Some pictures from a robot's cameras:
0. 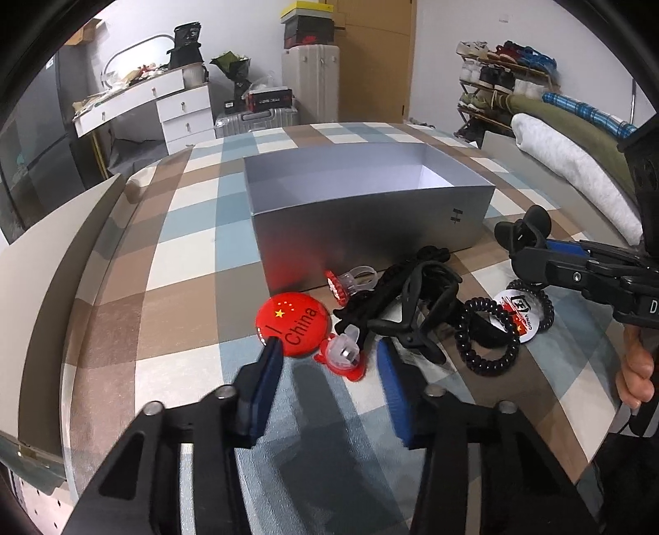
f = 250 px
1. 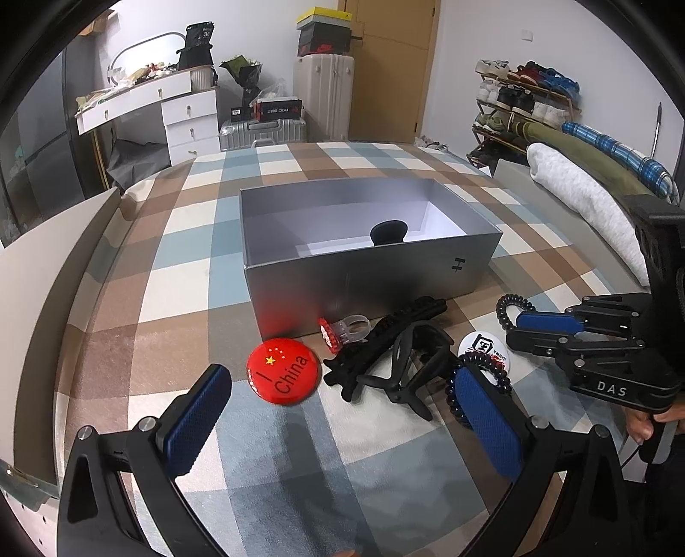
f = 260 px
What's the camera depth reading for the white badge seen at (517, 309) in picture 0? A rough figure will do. It's 6 in away.
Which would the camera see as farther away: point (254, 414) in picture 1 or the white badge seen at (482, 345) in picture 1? The white badge seen at (482, 345) in picture 1 is the more distant one.
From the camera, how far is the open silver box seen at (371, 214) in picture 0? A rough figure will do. It's roughly 6 in from the lens.
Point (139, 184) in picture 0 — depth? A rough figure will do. Point (139, 184) in picture 0 sits about 12 in away.
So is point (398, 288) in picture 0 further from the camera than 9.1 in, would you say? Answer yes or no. no
